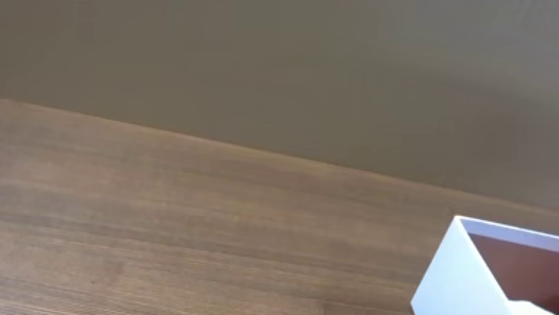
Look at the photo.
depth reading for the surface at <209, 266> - 38.8 centimeters
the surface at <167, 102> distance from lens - 60.7 centimeters
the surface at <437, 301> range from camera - 36.5 centimeters
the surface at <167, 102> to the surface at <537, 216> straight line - 50.7 centimeters
